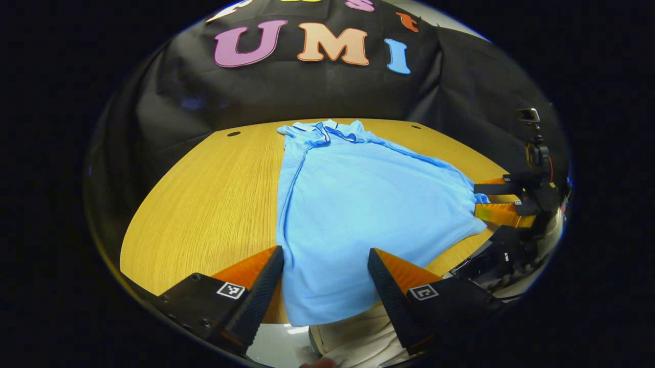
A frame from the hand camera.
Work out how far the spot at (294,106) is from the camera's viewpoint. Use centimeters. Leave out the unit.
61.6
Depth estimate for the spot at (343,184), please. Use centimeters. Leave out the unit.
24.6
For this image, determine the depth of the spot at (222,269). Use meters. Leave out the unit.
0.123
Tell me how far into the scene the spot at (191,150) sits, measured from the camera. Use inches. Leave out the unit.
16.0
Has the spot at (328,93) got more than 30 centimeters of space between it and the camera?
Yes
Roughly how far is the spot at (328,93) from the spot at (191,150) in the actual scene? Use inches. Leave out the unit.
24.0
